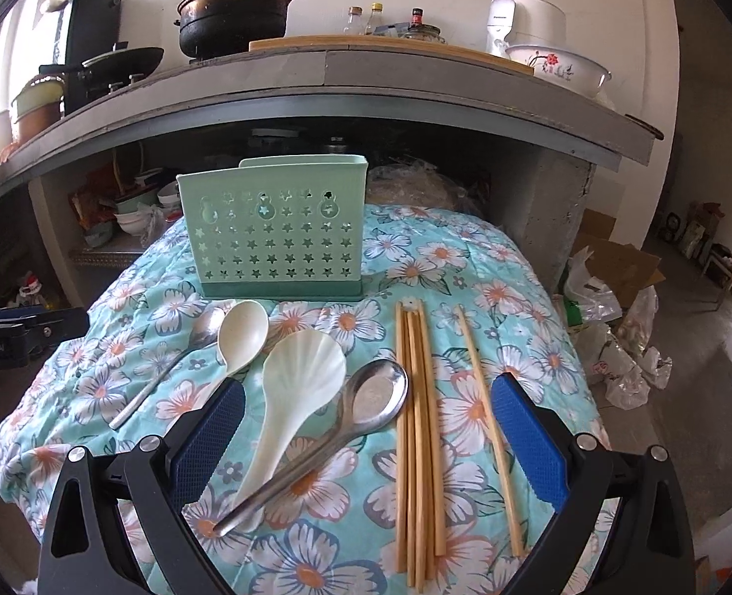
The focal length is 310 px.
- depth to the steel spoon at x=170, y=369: 0.229 metres
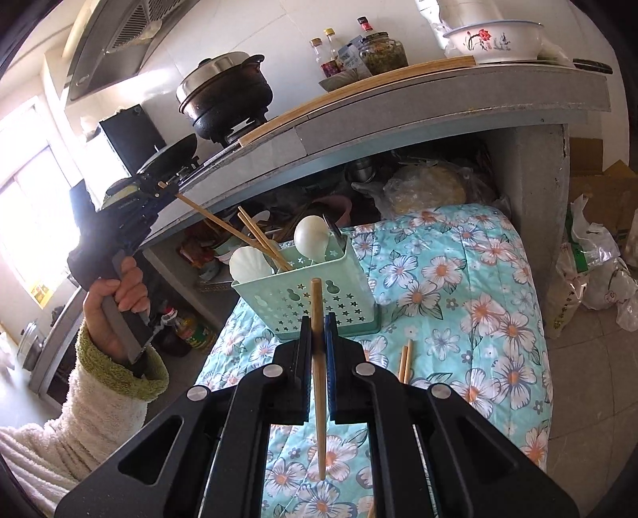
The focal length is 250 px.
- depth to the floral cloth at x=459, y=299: 0.301 metres
